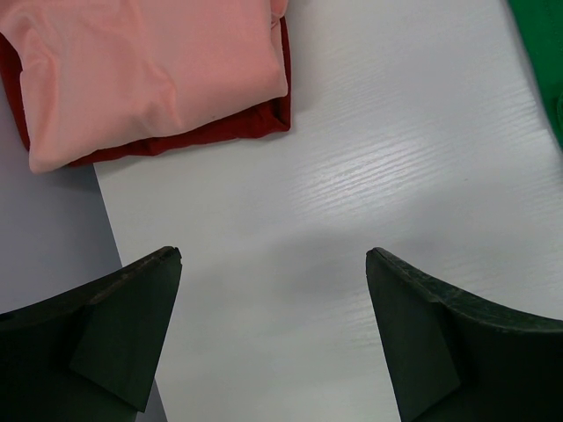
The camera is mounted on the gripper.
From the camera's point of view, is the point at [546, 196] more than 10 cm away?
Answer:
Yes
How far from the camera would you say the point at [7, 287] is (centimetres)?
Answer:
Maybe 25.5 cm.
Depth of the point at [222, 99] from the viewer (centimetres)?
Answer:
The depth is 20.8 cm.
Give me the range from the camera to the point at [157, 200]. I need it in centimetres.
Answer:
It's 28.9 cm away.
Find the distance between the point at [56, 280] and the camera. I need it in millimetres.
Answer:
I'd estimate 289 mm.
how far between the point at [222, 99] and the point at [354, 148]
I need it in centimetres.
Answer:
It's about 9.1 cm.
